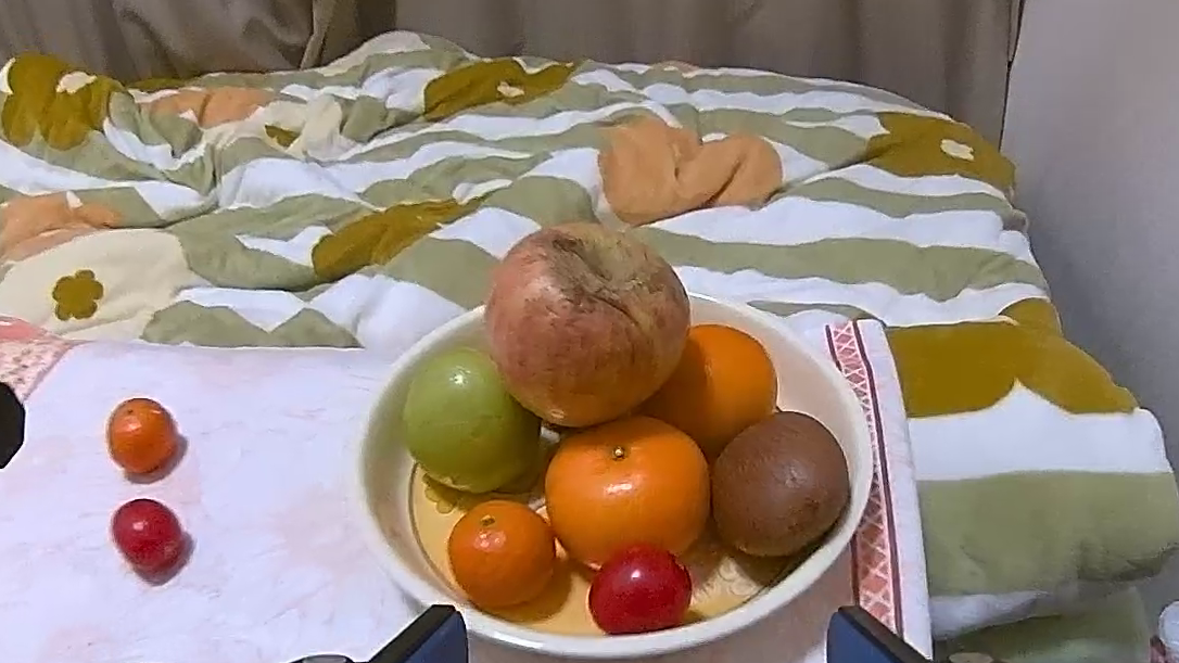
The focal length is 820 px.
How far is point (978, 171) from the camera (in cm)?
96.4
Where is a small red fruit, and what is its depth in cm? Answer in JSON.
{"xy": [638, 591], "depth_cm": 24.8}
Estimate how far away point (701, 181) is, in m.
0.892
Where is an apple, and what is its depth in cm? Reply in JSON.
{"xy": [584, 311], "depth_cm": 25.2}
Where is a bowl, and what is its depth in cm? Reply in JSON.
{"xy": [813, 385], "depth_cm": 33.7}
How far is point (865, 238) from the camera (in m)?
0.812
